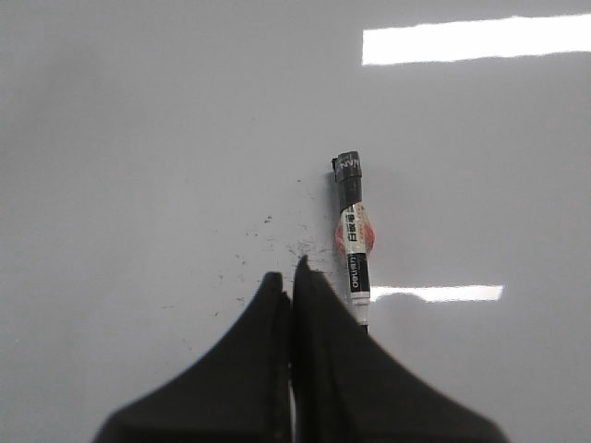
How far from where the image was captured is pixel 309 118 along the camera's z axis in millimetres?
387

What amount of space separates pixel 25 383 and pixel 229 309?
0.16 m

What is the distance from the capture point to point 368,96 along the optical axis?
0.39 metres

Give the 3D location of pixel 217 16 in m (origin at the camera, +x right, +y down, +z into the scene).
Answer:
(-0.071, -0.167, 0.412)

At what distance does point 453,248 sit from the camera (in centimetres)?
35.5

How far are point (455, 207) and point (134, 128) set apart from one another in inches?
10.84

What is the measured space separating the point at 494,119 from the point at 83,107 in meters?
0.35

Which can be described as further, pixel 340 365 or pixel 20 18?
pixel 20 18

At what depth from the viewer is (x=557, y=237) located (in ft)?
1.16

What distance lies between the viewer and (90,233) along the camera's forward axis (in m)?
0.37

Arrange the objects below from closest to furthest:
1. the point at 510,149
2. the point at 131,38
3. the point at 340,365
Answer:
the point at 340,365 < the point at 510,149 < the point at 131,38

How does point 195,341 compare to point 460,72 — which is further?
point 460,72

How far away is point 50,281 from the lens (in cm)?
35.9

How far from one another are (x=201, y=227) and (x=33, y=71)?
0.688 ft

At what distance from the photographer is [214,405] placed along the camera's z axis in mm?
60

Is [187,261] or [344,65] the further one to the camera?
[344,65]

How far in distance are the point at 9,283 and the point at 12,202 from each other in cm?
6.6

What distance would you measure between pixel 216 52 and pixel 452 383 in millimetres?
331

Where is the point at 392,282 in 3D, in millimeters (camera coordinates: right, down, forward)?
(75, 63, 350)

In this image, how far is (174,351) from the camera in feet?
1.12

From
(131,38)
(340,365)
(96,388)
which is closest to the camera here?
(340,365)

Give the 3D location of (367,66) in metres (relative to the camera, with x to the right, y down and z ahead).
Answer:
(0.062, -0.117, 0.396)

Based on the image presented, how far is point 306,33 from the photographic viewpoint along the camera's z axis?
40.5 cm
